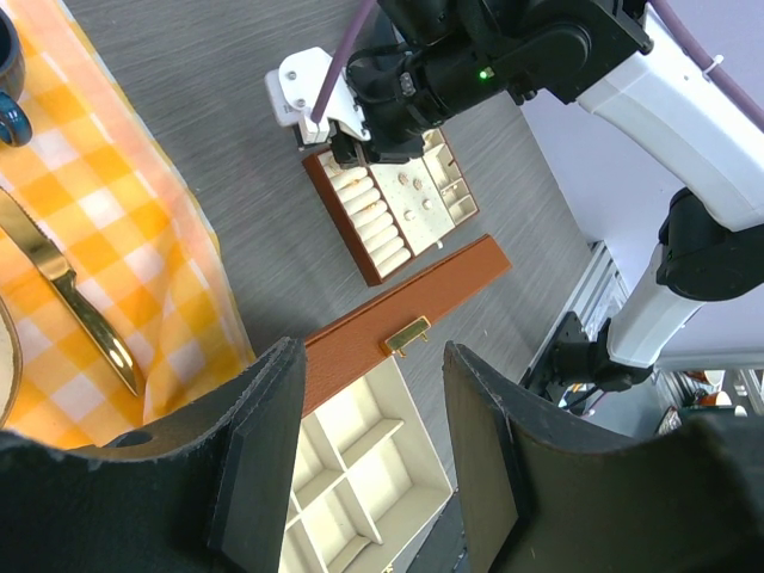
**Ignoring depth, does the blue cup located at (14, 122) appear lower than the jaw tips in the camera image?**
No

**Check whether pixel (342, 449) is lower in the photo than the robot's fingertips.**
Yes

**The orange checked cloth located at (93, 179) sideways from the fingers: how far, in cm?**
22.0 centimeters left

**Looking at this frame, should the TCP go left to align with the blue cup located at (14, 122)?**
Yes

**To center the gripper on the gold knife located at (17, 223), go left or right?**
Left

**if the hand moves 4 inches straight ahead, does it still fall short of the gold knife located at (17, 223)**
Yes

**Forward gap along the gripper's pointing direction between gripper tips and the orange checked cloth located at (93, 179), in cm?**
About 21.7 centimeters

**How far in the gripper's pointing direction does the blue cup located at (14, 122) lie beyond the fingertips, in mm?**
About 191 millimeters

